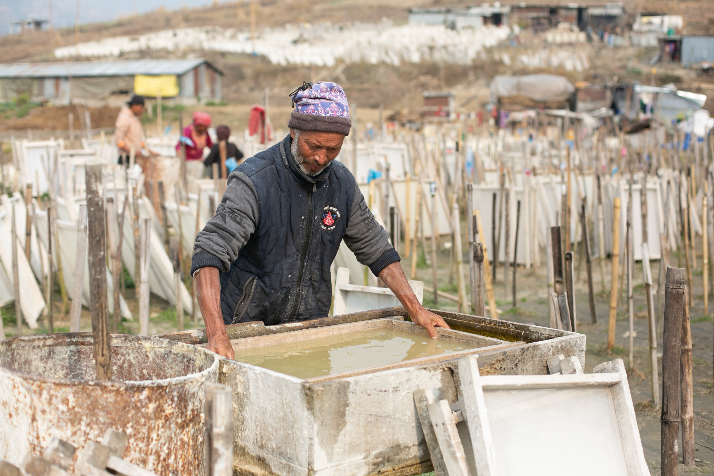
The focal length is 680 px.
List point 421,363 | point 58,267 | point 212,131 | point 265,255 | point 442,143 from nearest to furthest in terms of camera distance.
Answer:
point 421,363 → point 265,255 → point 58,267 → point 442,143 → point 212,131

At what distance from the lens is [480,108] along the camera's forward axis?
99.6 feet

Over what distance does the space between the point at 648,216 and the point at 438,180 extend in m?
2.66

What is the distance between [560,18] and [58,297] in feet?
154

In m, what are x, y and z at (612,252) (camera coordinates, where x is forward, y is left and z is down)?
(5.22, -1.96, 0.11)

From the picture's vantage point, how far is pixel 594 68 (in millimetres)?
36229

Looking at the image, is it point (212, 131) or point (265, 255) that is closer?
point (265, 255)

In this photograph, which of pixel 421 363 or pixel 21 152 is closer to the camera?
pixel 421 363

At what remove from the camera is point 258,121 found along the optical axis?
9.95m

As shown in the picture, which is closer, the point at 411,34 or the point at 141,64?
the point at 141,64

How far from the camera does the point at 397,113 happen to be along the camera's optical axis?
1031 inches

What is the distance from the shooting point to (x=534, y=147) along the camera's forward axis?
41.6ft

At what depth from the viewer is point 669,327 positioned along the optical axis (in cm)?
281

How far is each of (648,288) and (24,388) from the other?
359 centimetres

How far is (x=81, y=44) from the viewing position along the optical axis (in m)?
48.7

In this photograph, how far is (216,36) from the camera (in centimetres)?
4807

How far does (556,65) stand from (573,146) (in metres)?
26.0

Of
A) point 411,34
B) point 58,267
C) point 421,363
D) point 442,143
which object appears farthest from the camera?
point 411,34

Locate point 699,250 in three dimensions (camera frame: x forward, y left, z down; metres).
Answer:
(8.30, -4.16, 0.15)

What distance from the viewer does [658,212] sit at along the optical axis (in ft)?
25.2

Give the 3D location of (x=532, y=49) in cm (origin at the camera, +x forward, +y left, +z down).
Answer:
(3870, -996, -1072)

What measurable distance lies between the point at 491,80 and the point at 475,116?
12889 mm

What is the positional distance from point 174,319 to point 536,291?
144 inches
